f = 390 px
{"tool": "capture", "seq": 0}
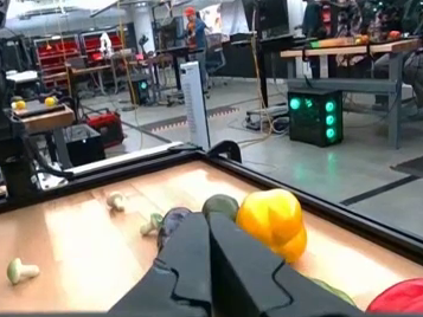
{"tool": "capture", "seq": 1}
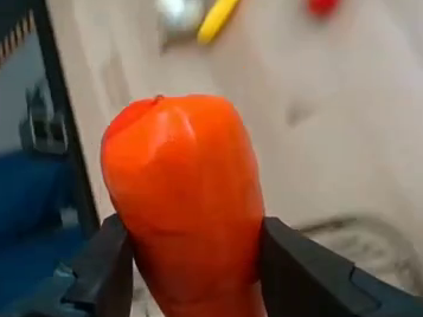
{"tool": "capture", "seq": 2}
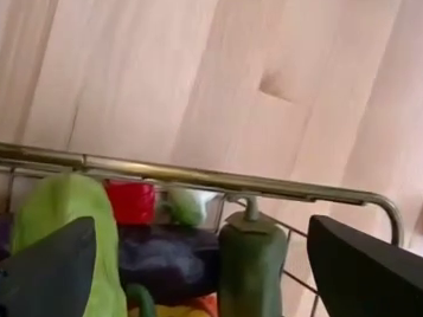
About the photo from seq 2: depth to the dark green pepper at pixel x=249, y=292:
0.20 metres
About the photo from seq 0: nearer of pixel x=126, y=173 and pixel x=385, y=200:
pixel x=126, y=173
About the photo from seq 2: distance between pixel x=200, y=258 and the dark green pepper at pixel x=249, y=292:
0.04 metres
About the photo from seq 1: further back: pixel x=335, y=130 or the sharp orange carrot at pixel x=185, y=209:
pixel x=335, y=130
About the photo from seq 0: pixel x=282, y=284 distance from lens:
0.07 metres
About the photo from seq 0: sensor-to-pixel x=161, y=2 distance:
5.41 metres
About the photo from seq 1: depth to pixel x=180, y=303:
0.10 metres
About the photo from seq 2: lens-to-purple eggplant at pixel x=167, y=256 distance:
0.23 metres
